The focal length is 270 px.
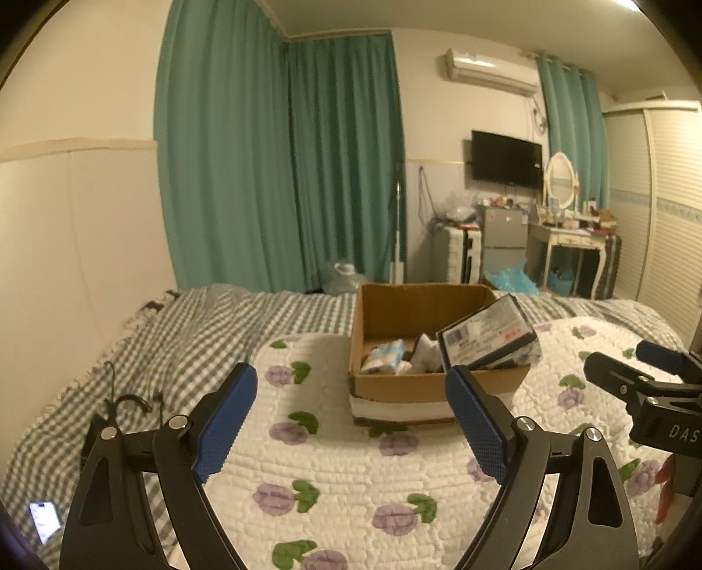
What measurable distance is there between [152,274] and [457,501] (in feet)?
2.678

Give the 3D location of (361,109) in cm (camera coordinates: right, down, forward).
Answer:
(10.1, -152.5, 185.6)

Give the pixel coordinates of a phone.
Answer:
(43,521)

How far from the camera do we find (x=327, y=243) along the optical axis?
7.497 feet

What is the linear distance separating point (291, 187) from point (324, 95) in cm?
88.9

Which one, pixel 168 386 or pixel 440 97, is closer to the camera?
pixel 168 386

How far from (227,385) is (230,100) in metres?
1.422

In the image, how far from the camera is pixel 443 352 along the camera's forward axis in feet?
1.016

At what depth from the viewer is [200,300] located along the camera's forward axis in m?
0.651

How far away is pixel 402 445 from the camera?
298mm

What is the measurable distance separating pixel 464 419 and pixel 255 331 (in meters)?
0.456

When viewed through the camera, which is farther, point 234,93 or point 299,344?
point 234,93

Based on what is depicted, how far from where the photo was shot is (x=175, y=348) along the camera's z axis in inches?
18.50

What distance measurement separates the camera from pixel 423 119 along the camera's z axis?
5.968ft

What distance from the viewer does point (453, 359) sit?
0.963 ft

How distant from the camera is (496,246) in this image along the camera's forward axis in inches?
68.41

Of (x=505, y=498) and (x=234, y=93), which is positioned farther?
(x=234, y=93)

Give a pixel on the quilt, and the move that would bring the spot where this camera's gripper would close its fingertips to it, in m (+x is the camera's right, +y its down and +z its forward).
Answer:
(332,474), offset (-0.018, 0.169, 0.128)

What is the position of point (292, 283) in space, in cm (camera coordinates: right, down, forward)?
(-42.9, -9.0, 203.9)
